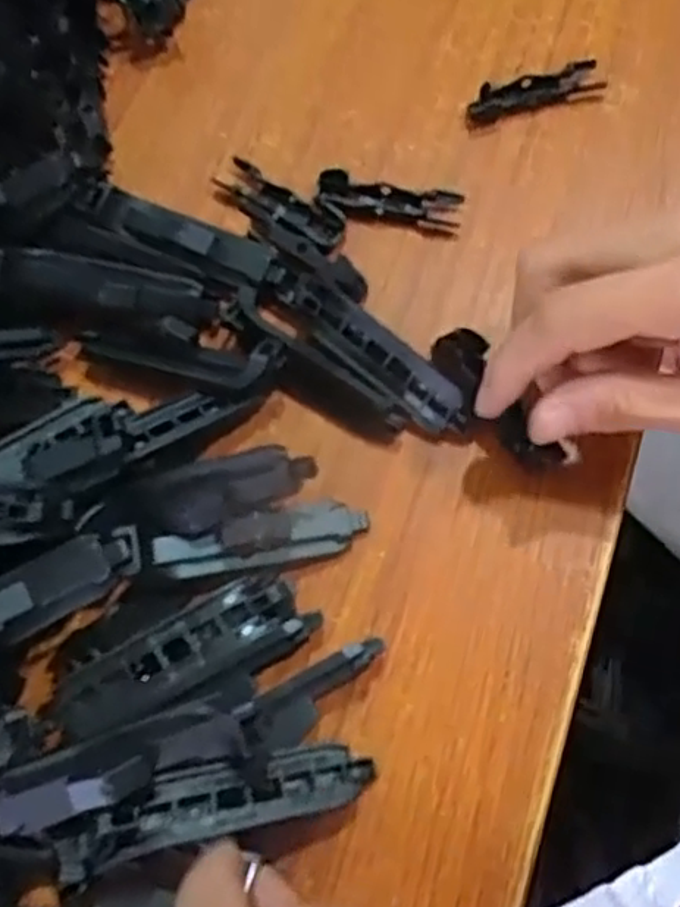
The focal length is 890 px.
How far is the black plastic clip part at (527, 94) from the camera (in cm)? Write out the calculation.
Edge pixels: (465, 121), (605, 81)
True size ~ 5.7 cm
Size in pixels = sqrt((605 - 465)**2 + (121 - 81)**2) = 146 px
Depth = focal length * true size / size in pixels = 890 * 5.7 / 146 = 34.7 cm
